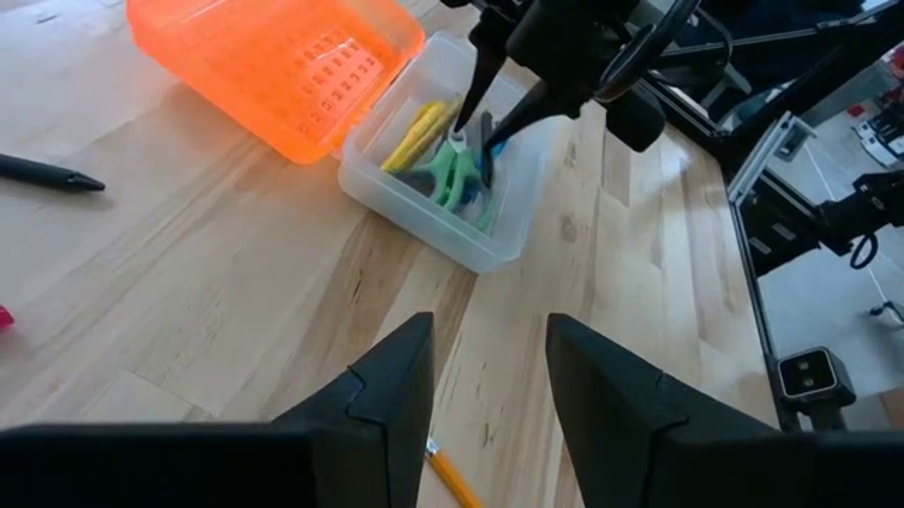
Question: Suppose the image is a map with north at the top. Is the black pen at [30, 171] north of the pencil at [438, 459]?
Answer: yes

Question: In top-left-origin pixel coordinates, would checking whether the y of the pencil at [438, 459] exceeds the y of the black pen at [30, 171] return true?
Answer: yes

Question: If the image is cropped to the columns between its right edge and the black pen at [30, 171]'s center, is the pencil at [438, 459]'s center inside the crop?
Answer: yes

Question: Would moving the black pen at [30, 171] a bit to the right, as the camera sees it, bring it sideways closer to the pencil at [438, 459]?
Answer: yes

